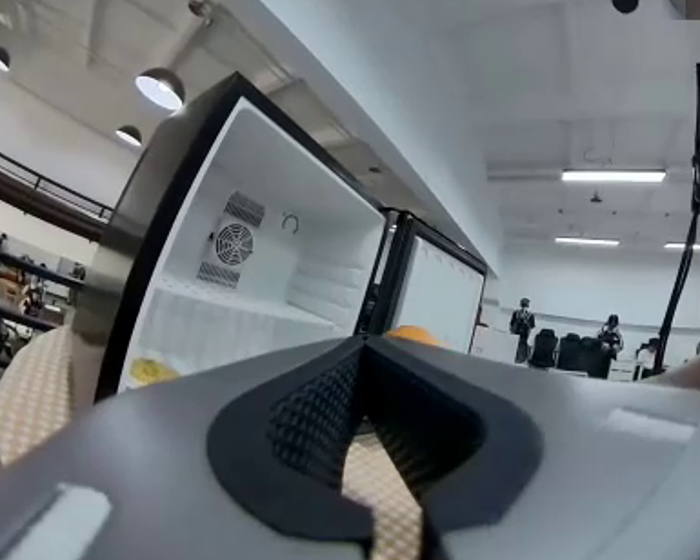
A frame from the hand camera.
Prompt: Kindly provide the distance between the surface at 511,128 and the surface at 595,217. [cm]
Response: 284.7 cm

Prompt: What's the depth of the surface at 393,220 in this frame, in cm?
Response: Somewhere near 54.2 cm.

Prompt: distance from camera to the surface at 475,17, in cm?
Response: About 161.2 cm from the camera.

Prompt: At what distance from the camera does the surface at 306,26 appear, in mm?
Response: I'd estimate 1024 mm.

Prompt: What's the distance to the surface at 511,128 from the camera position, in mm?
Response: 2894 mm from the camera.

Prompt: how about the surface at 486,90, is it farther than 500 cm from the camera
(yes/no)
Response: no

